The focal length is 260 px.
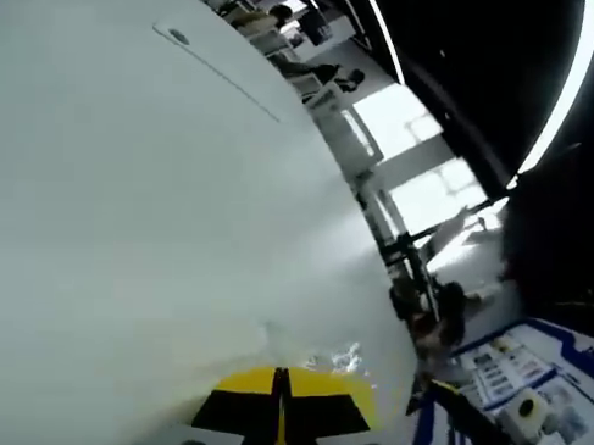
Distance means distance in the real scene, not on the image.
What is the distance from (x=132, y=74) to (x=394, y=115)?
5060mm

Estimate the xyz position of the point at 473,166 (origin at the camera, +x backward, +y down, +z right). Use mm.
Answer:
(-3574, -1009, 3006)

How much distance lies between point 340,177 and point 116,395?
77.9 centimetres

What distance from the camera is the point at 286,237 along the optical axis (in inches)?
10.02

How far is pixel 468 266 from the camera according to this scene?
3.437 m

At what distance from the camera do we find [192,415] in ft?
0.278

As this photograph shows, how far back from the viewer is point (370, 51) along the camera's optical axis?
15.362 feet

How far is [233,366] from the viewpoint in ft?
0.400

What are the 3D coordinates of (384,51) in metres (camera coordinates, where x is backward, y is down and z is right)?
(-4.172, -3.473, 1.803)

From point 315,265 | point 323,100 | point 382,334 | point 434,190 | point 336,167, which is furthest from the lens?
point 434,190

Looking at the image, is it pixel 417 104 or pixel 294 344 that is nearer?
pixel 294 344

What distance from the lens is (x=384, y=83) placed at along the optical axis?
4521mm

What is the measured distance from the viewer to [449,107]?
335.2 centimetres

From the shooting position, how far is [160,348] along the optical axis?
0.092 metres

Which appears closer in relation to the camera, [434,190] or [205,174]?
[205,174]

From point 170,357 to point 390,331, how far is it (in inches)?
18.85

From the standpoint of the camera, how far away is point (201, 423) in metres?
0.057

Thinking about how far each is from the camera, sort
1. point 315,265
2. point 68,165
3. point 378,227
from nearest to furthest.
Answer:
point 68,165 → point 315,265 → point 378,227

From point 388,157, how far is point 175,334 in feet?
15.493

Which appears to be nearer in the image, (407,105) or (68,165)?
(68,165)

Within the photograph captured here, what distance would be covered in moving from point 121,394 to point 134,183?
107 mm

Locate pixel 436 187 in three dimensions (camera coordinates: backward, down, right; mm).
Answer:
(-3928, -636, 2367)

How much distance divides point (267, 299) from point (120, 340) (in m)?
0.115
